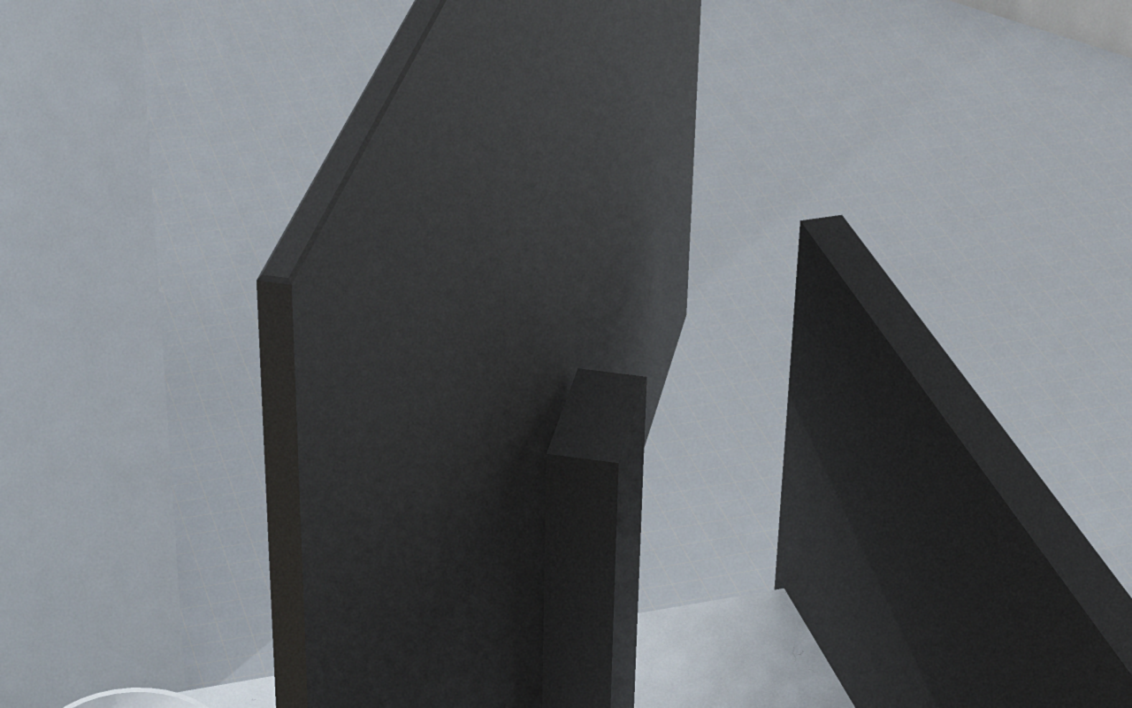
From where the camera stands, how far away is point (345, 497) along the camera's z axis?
713mm

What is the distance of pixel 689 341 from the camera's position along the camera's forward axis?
2.921 m

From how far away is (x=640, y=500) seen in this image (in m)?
1.063

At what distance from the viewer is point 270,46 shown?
3.453m

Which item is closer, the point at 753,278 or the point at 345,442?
the point at 345,442

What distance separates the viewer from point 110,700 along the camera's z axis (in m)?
1.293

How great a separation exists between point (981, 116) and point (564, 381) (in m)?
2.375

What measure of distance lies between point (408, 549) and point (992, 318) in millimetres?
2226

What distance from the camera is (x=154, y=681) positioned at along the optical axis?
7.870ft

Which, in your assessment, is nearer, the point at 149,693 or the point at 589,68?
the point at 589,68

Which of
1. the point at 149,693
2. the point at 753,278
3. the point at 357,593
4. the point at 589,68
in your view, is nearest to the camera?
the point at 357,593

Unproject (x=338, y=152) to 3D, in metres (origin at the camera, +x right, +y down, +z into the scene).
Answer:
(-0.053, -0.047, 0.686)

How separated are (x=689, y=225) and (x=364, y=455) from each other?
0.611 meters

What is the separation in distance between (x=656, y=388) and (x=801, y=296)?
0.085m

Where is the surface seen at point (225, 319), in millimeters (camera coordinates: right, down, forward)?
(-341, -34, 2939)

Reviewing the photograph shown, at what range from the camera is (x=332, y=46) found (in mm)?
3456

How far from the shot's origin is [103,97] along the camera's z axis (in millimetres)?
2108

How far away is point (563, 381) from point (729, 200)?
2.152 m

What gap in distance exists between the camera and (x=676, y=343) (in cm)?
133.0

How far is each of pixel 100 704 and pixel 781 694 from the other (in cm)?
30.6

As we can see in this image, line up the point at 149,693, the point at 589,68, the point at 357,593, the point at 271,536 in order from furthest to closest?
the point at 149,693 → the point at 589,68 → the point at 357,593 → the point at 271,536

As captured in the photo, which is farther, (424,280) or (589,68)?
(589,68)

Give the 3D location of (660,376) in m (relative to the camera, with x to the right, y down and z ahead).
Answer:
(0.041, 0.010, 1.287)
